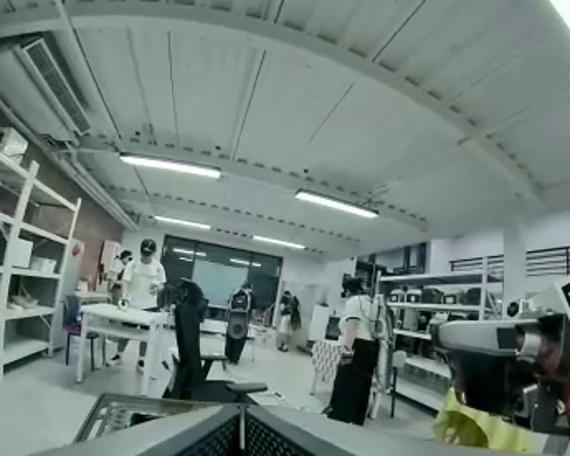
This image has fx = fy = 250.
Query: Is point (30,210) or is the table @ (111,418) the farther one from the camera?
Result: Point (30,210)
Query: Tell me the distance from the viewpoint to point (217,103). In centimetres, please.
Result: 232.4 cm
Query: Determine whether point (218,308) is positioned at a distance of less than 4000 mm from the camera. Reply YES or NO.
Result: NO
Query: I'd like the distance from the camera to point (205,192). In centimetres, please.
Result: 441.1 cm
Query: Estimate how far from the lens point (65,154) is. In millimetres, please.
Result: 2492 mm
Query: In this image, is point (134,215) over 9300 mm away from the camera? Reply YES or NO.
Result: NO
